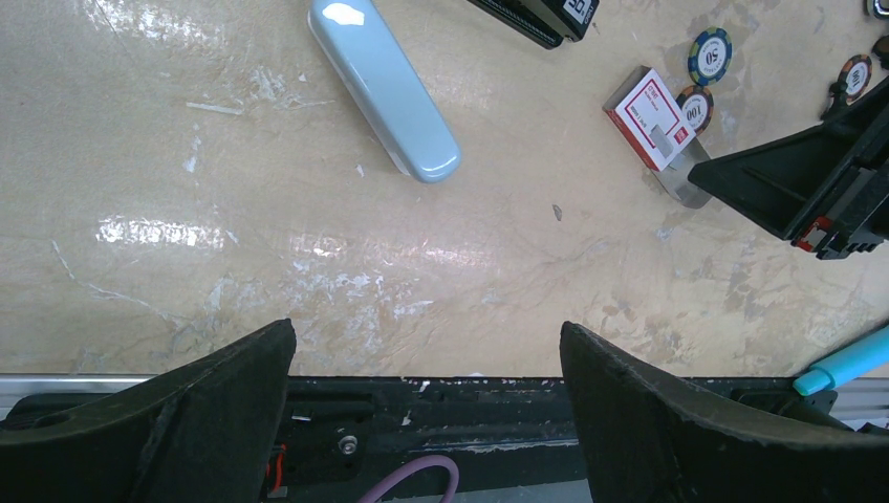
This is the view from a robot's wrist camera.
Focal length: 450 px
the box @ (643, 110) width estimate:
41 mm
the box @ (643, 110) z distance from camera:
308 mm
